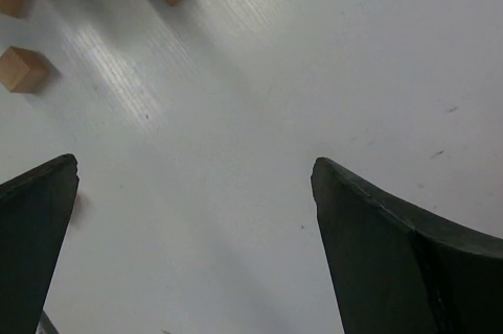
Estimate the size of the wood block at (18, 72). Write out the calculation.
Real size ≈ 4.3 cm
Edge pixels: (5, 87), (36, 53)
Size in pixels = √((36 − 5)² + (87 − 53)²) = 46 px
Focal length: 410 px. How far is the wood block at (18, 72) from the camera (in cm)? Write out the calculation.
Depth = focal length × real size ÷ size in pixels = 410 × 4.3 ÷ 46 = 38.3 cm
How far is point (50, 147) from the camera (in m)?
0.38
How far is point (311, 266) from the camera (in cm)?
34.3
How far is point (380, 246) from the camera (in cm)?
9.1
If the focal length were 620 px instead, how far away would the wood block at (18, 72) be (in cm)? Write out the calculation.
Depth = focal length × real size ÷ size in pixels = 620 × 4.3 ÷ 46 = 58.0 cm
